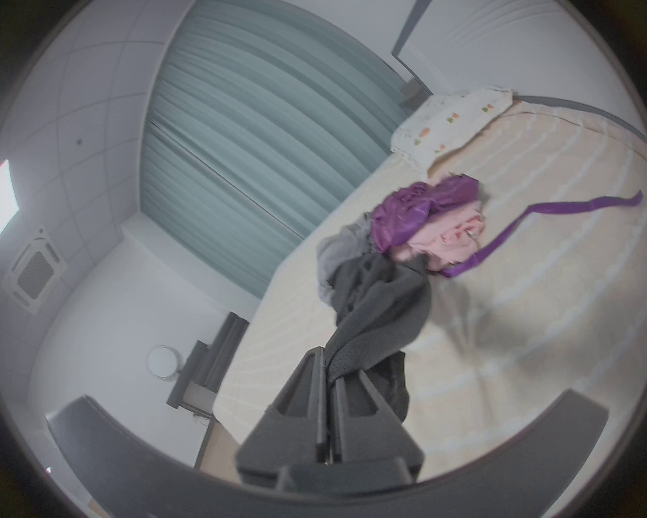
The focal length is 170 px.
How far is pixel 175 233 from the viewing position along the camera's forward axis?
89.48 inches

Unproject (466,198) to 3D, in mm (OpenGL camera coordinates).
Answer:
(253, 108, -244)

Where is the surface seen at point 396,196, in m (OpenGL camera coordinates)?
(0.178, 0.152, -0.387)

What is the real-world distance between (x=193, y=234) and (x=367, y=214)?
267.2 centimetres

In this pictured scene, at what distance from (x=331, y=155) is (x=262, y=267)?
172.8 centimetres

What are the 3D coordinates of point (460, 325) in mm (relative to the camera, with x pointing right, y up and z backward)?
(197, -94, -200)

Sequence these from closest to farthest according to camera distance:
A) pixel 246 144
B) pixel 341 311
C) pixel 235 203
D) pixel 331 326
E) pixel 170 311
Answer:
pixel 341 311, pixel 331 326, pixel 246 144, pixel 235 203, pixel 170 311

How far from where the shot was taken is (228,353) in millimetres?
2153

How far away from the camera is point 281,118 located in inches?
46.10

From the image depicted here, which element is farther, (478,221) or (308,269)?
(308,269)

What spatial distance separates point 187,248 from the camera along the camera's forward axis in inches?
96.14

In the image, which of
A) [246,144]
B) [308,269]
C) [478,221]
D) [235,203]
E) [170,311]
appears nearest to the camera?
[478,221]

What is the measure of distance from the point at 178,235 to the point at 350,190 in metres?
2.685

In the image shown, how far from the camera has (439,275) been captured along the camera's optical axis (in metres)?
0.283

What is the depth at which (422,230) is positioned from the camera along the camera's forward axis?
0.985ft

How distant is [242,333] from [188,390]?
1.147m

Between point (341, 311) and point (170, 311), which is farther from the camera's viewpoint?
point (170, 311)

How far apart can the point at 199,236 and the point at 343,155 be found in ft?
7.314

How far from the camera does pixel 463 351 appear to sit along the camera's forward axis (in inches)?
6.91

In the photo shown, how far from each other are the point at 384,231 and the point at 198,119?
204.5 centimetres

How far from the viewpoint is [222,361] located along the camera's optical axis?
203.4 cm

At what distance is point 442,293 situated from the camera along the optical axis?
0.257 meters

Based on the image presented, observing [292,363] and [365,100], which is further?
[365,100]
